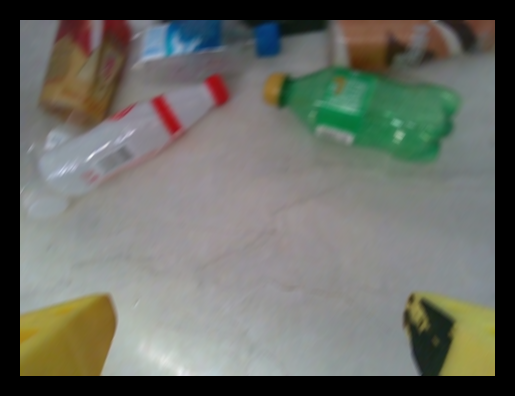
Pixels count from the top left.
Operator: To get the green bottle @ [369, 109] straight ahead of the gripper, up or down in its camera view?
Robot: Up
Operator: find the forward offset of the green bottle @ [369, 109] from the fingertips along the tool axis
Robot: 0.171 metres
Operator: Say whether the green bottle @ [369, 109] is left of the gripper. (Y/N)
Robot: N
